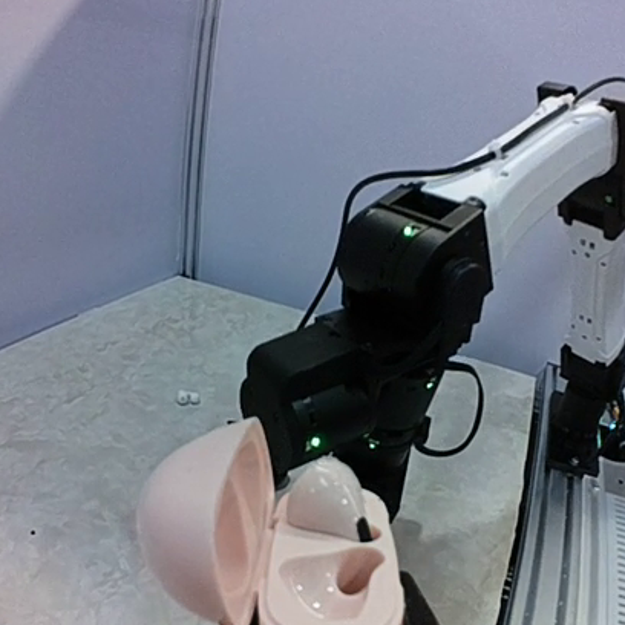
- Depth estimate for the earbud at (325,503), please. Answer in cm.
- 8.3 cm
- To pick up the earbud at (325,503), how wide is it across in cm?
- 1.2 cm
